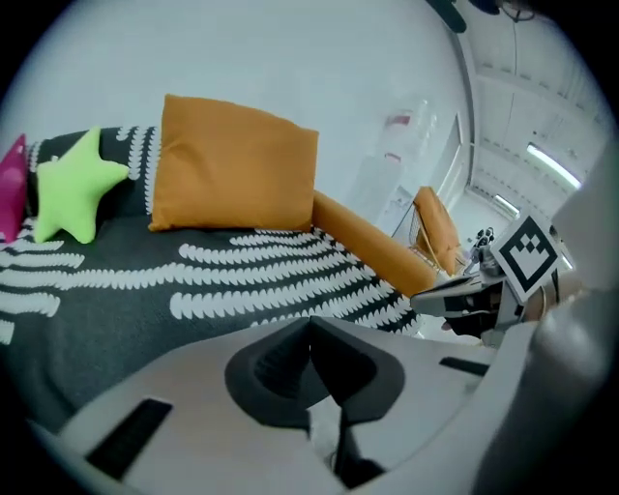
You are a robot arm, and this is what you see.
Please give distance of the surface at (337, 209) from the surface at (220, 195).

39.7 centimeters.

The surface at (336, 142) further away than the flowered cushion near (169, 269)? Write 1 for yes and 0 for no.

I can't see the flowered cushion here.

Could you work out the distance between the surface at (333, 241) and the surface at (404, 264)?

24.8 centimeters.

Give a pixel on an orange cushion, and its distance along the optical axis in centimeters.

(233, 165), 32.9 centimeters

